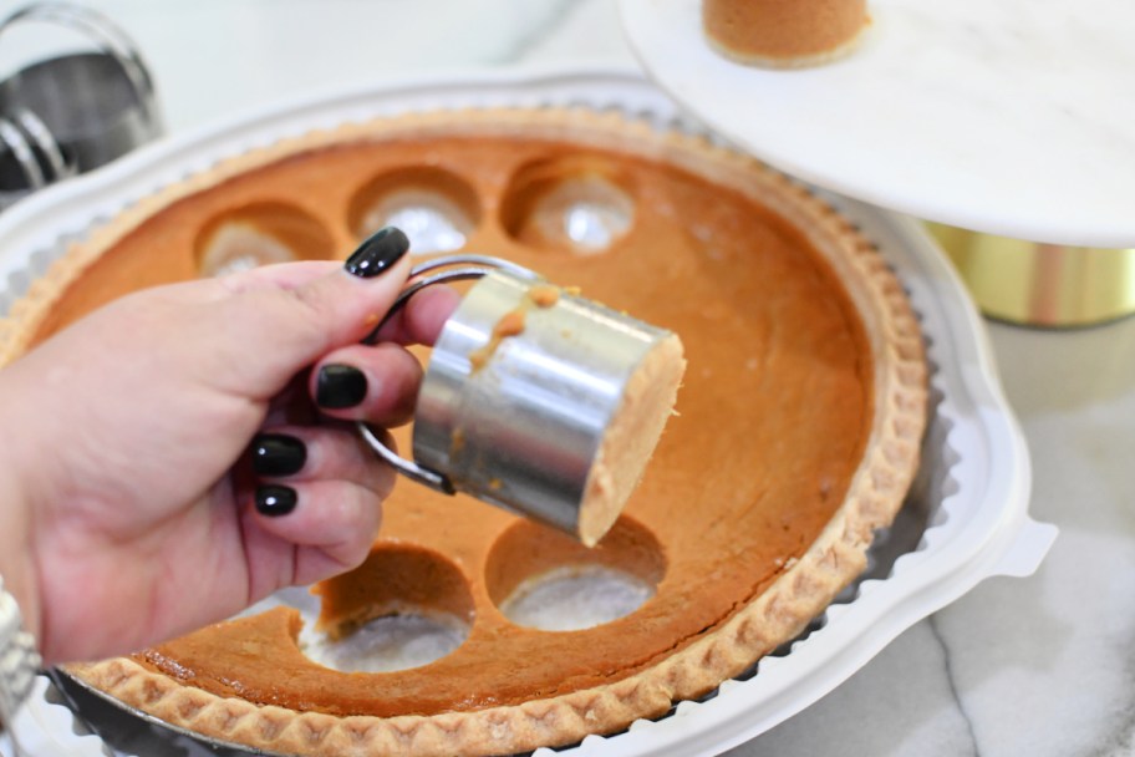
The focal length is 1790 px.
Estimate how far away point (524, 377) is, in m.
0.42
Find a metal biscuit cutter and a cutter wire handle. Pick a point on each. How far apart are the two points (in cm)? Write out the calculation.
Metal biscuit cutter: pixel (528, 395), depth ≈ 42.3 cm
Cutter wire handle: pixel (402, 299), depth ≈ 46.9 cm
Offset in the image plane ≈ 4.2 cm
Depth offset = 46.9 - 42.3 = 4.6 cm
Straight-line distance = sqrt(offset in the image plane^2 + depth offset^2) = sqrt(4.2^2 + 4.6^2) = 6.2 cm
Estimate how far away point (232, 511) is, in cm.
49.1
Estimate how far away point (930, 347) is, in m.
0.60
